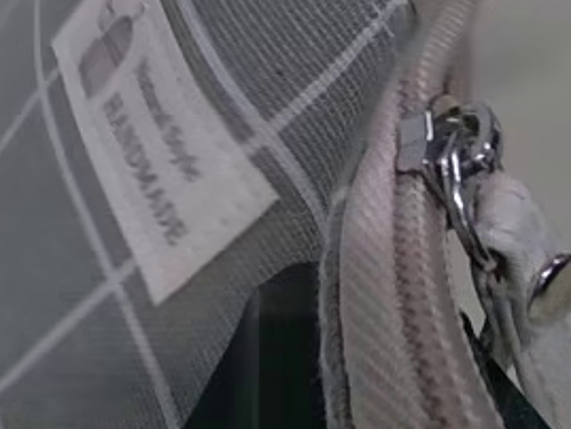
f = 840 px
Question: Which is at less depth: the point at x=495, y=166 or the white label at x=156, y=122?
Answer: the point at x=495, y=166

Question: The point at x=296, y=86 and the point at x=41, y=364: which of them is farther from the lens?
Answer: the point at x=41, y=364

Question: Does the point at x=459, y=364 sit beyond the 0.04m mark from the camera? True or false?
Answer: true

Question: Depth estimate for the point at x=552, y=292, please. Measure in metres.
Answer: approx. 0.076m

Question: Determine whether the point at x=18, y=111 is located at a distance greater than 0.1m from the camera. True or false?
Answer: true

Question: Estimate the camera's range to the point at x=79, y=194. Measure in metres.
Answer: approx. 0.136m

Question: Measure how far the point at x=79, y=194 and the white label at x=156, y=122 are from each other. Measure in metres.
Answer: approx. 0.020m

